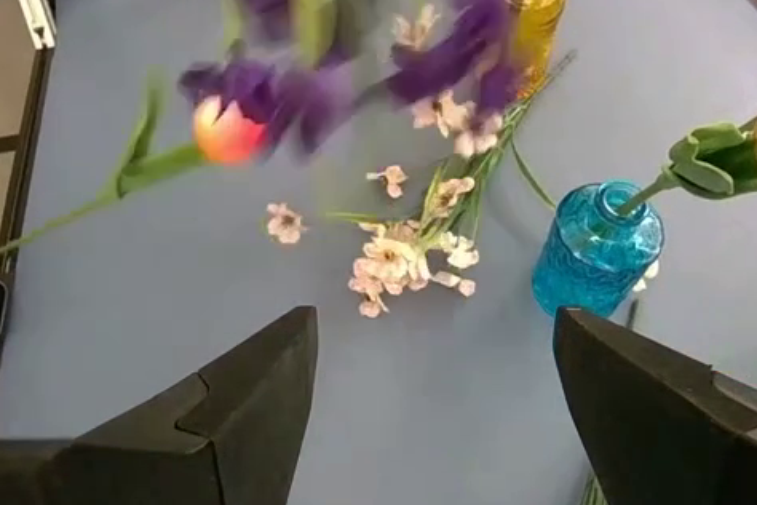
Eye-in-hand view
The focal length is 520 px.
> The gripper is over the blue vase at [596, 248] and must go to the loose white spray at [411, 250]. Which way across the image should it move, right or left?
left
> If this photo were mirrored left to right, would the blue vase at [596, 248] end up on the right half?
no
